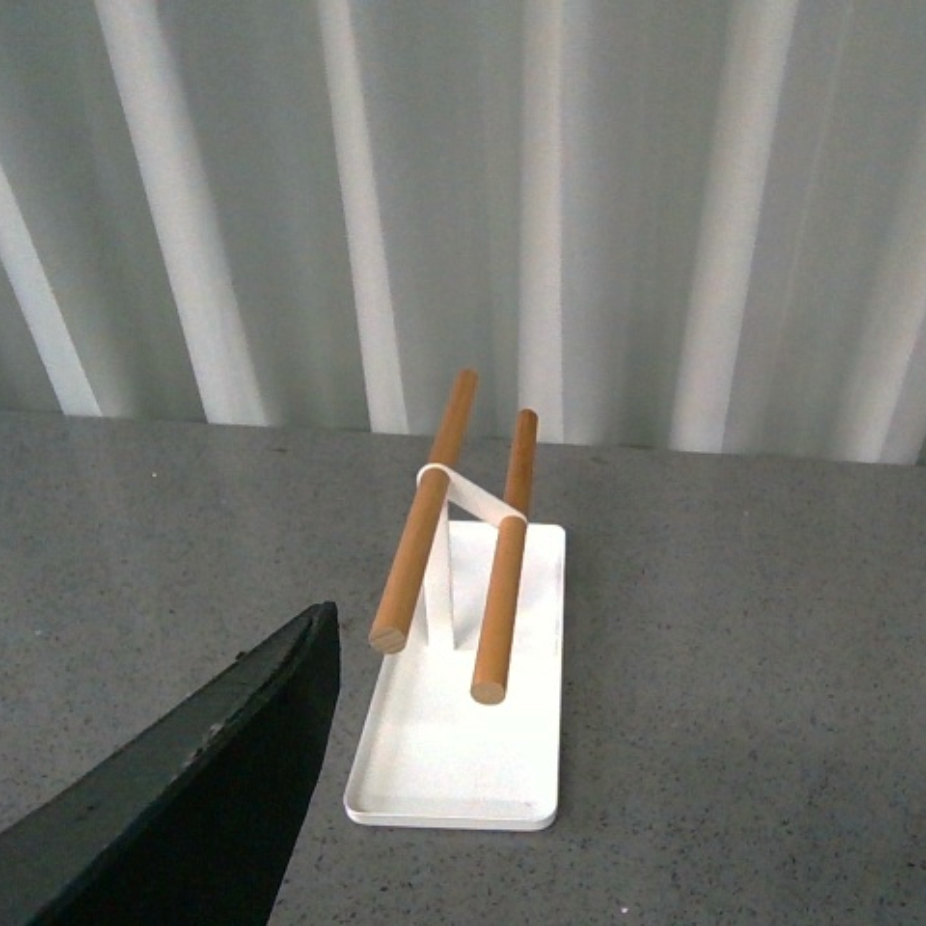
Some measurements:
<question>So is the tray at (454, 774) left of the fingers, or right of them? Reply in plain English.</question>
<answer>With respect to the fingers, the tray at (454, 774) is located on the left.</answer>
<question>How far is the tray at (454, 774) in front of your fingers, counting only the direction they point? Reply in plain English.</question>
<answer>The approach-axis offset between the TCP and the tray at (454, 774) is 19.5 centimeters.</answer>
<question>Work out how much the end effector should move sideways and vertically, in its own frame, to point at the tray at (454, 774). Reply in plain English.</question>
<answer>To line the gripper up with the tray at (454, 774) in its own frame, it should move 7.4 centimeters to the left and 27.0 centimeters down.</answer>
